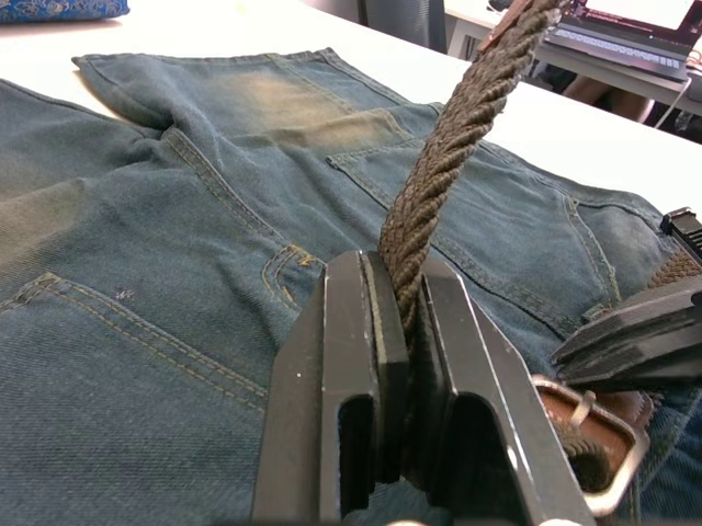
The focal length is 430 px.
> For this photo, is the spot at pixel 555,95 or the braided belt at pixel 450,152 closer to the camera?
the braided belt at pixel 450,152
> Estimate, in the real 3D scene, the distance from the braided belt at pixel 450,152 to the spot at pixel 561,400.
12.9 centimetres
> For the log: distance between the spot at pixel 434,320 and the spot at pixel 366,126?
33.4 centimetres
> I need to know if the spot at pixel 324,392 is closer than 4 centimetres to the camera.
no
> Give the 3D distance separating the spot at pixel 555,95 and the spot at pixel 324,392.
62.0 centimetres
